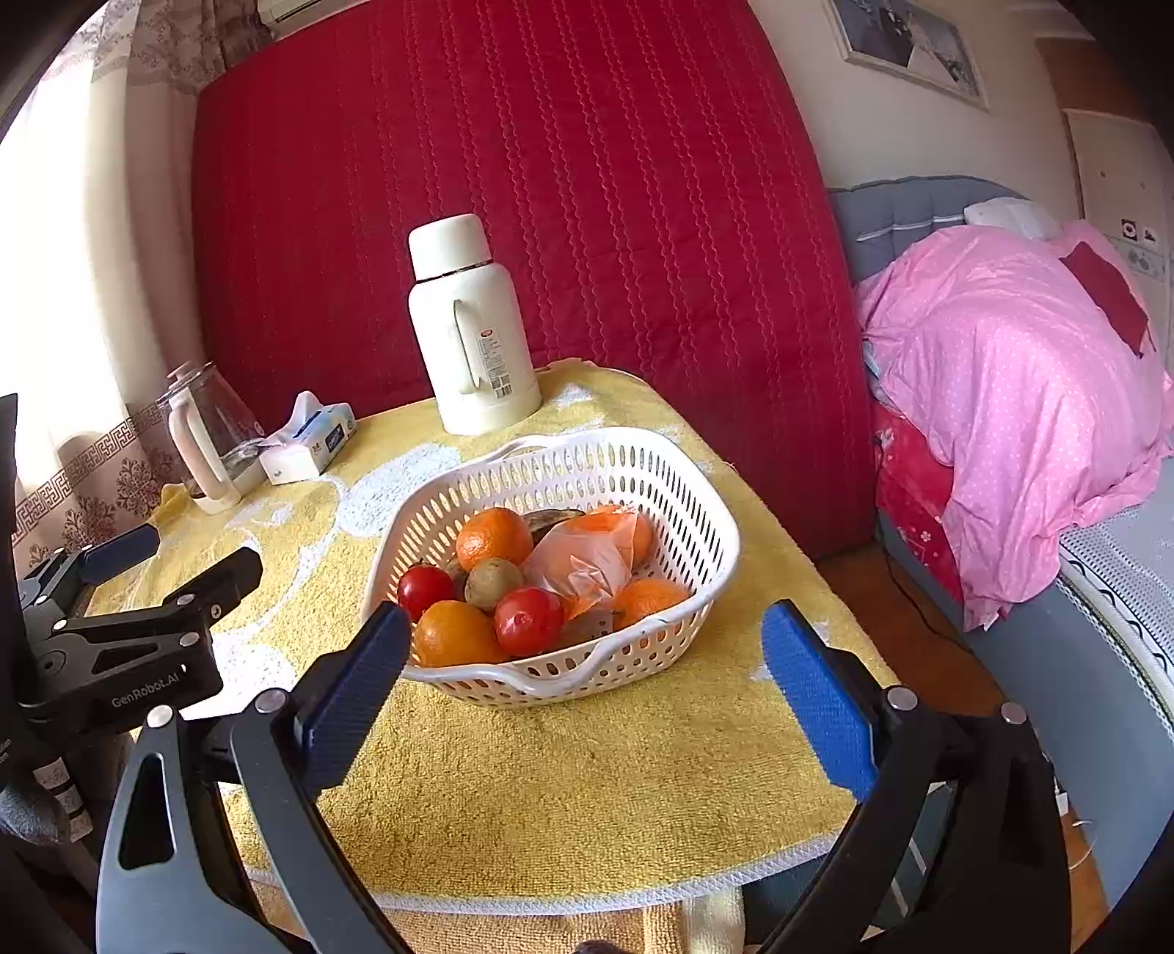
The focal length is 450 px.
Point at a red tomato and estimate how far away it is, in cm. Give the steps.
Location: (527, 617)
Edge pixels: (494, 626), (563, 616)
Size in pixels = √((563 - 494)² + (626 - 616)²) = 70 px
Physical size ≈ 2.8 cm
Depth = focal length · physical size / size in pixels = 450 · 2.8 / 70 = 18.0 cm
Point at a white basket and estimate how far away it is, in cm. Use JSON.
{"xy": [609, 465], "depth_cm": 28.3}
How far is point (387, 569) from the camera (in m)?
0.207
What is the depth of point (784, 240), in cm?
91.2
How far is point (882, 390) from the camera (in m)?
1.025
